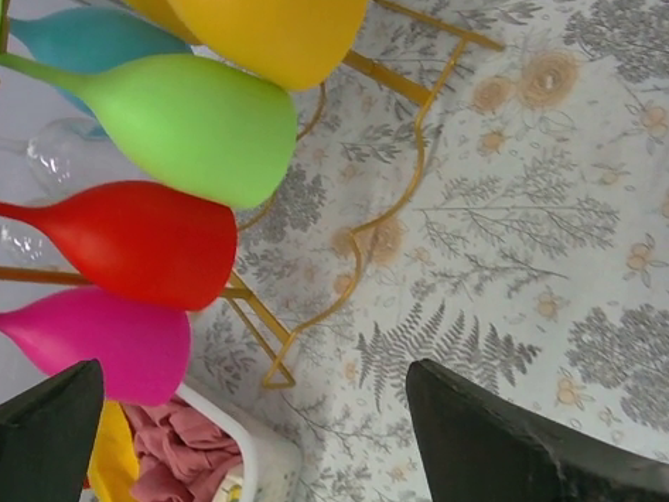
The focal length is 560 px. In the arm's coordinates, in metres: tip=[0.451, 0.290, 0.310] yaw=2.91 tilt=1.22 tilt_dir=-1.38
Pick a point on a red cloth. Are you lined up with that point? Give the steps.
Red cloth: pixel (185, 456)
Where the gripper would land if lowered straight down: (611, 378)
Gap right in the picture ≈ -0.304 m
Gap up in the picture ≈ -0.066 m
Picture right, in the arm's axes = (cos(yaw), sin(yaw)) = (cos(2.91), sin(2.91)) = (-0.973, 0.230)
Picture up, in the arm's axes = (-sin(yaw), cos(yaw)) = (-0.230, -0.973)
Move = gap right * picture right + gap up * picture up = -0.304 * (-0.973, 0.230) + (-0.066) * (-0.230, -0.973) = (0.311, -0.006) m
Target = tip + move = (0.451, 0.290) + (0.311, -0.006) = (0.762, 0.284) m
Distance to move = sqrt(0.311^2 + (-0.006)^2) = 0.311 m
Lined up (within 0.02 m)? 0.311 >= 0.02, so no
